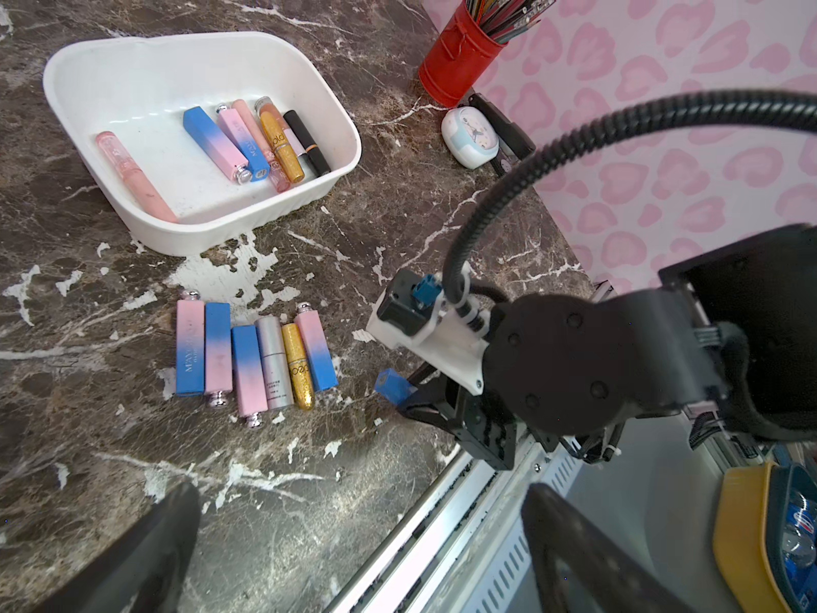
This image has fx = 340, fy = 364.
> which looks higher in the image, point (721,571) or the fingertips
the fingertips
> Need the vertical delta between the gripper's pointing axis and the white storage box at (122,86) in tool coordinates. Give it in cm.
up by 11.3 cm
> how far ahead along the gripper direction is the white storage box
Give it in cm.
28.3 cm
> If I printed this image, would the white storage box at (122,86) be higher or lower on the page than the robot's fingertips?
higher
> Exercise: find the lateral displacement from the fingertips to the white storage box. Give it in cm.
left by 20.6 cm
